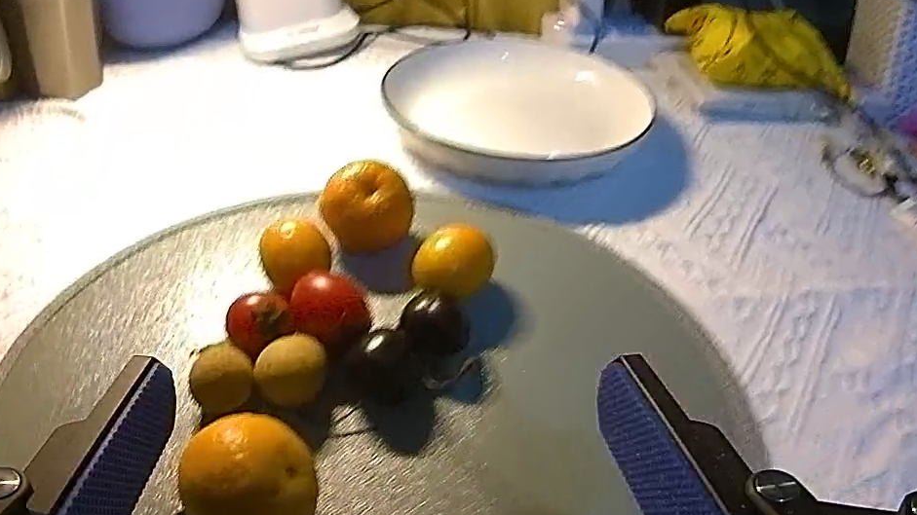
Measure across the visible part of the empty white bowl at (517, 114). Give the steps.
Real size ≈ 17.2 cm
Opposite edges: (387, 110), (656, 110)
Apparent size = 656 − 387 = 269 px
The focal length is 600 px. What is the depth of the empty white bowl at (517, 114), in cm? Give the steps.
Depth = focal length × real size / apparent size = 600 × 17.2 / 269 = 38.4 cm
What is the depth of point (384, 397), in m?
0.210
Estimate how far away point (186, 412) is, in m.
0.211
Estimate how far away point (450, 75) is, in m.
0.427
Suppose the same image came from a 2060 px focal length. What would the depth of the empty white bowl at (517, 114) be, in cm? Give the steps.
Depth = focal length × real size / apparent size = 2060 × 17.2 / 269 = 131.7 cm
